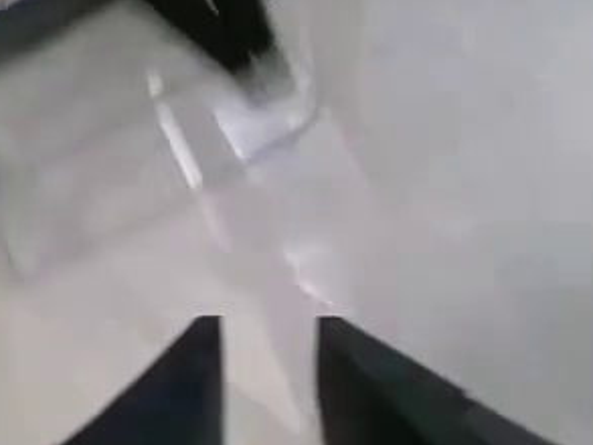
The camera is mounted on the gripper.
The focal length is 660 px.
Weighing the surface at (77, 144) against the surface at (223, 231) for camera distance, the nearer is the surface at (223, 231).
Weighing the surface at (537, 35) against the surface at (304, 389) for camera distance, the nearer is the surface at (304, 389).
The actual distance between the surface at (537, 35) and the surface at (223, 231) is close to 21 cm.
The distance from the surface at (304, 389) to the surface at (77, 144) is 24 cm.
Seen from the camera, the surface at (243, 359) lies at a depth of 33 cm.
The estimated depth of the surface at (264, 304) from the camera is 34 cm.
